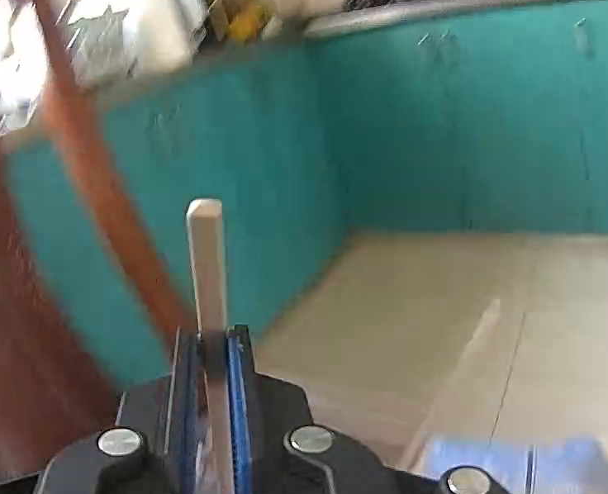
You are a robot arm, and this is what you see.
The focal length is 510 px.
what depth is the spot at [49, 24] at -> 0.40 meters
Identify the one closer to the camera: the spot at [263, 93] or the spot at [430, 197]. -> The spot at [263, 93]
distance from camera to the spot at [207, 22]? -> 1.22 meters
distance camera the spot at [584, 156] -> 1.34 meters
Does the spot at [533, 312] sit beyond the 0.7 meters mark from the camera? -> Yes
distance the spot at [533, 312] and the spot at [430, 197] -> 0.55 meters
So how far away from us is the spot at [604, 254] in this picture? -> 1.40 meters
